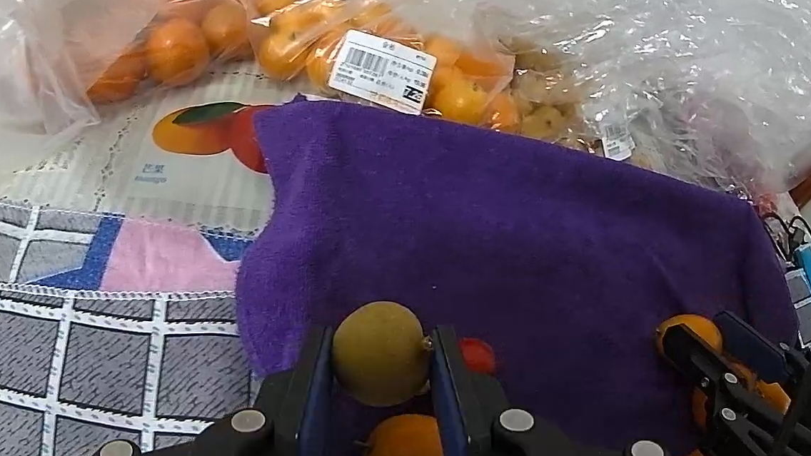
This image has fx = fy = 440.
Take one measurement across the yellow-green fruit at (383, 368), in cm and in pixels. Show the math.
True size ~ 2.7 cm
Edge pixels: (364, 305), (394, 404)
Size in the image = sqrt((394 - 364)**2 + (404 - 305)**2) = 103 px
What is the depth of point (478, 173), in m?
0.212
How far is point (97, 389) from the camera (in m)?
0.132
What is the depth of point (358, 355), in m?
0.106
